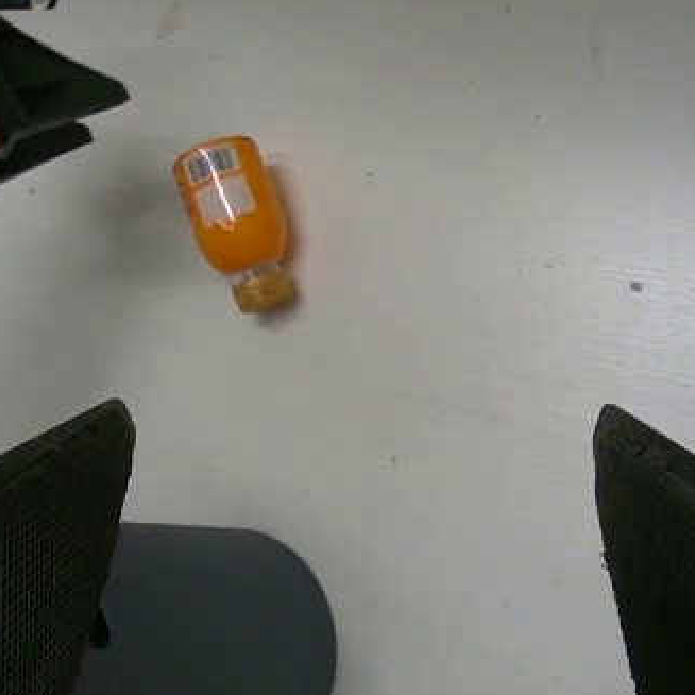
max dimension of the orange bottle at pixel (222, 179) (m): 0.123
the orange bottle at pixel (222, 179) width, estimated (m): 0.060
